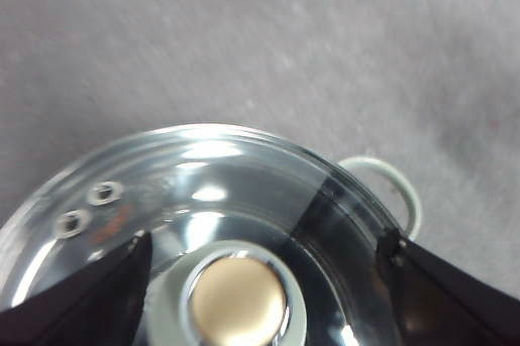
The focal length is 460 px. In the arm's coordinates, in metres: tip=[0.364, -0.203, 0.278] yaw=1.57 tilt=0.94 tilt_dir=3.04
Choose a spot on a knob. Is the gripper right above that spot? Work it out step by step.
Knob: pixel (236, 309)
Spot straight below the gripper: (246, 305)
Offset right in the image ≈ -0.004 m
Offset up in the image ≈ -0.002 m
Image right, in the arm's axes = (cos(yaw), sin(yaw)) = (cos(1.57), sin(1.57)) = (0.001, 1.000)
Image up, in the arm's axes = (-sin(yaw), cos(yaw)) = (-1.000, 0.001)
Move = offset right * image right + offset up * image up = -0.004 * (0.001, 1.000) + (-0.002) * (-1.000, 0.001) = (0.002, -0.004) m
Target = tip + move = (0.364, -0.203) + (0.002, -0.004) = (0.366, -0.207) m
Distance to move = sqrt(0.002^2 + (-0.004)^2) = 0.004 m
Lined up (within 0.02 m)? 0.004 < 0.02, so yes
